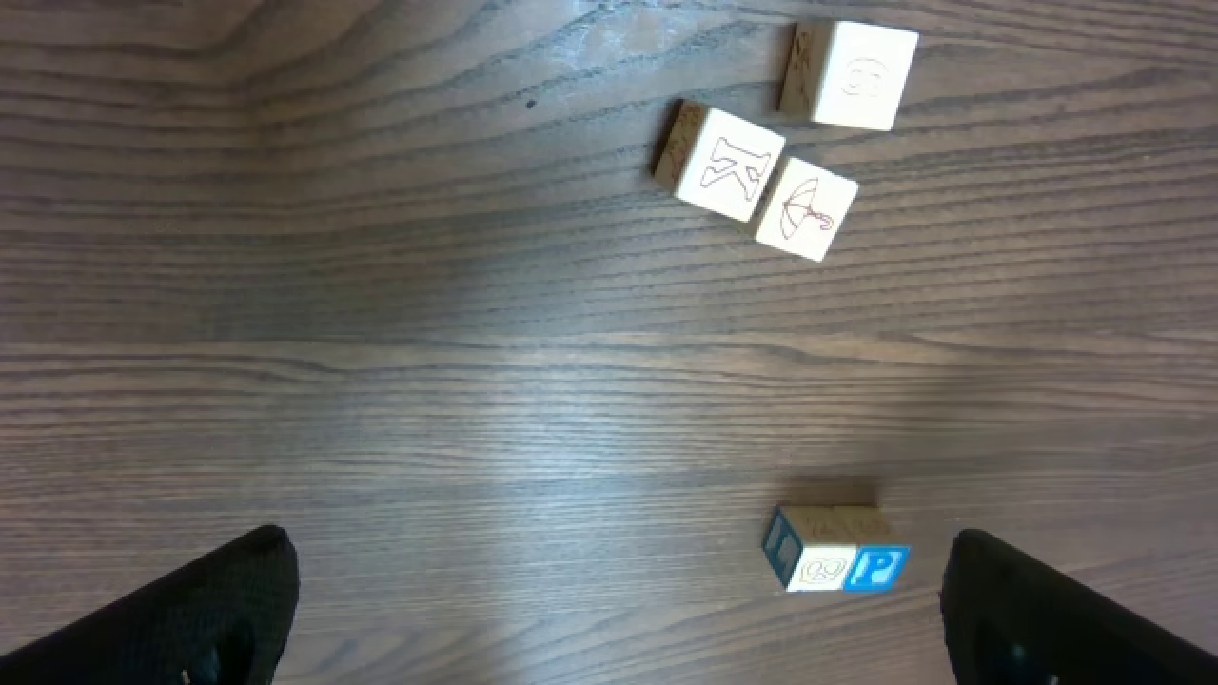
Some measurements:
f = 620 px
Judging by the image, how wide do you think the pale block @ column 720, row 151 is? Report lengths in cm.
3.6
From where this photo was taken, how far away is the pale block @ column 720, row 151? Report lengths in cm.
19.8
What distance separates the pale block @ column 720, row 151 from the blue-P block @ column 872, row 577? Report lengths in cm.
23.2
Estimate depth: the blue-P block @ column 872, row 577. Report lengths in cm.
30.9
